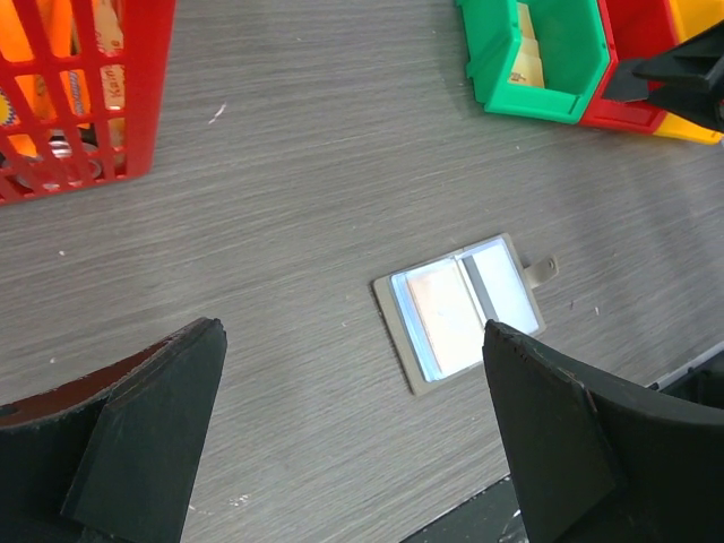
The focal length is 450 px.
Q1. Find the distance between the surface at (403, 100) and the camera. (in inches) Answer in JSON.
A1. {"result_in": 17.1}

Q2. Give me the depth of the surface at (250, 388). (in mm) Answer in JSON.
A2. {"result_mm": 327}

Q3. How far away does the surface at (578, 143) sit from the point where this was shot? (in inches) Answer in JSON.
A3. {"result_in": 20.2}

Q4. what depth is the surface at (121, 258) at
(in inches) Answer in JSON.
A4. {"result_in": 12.4}

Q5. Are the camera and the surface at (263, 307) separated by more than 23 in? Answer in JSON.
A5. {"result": false}

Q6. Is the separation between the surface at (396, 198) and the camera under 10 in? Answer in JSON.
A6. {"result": false}

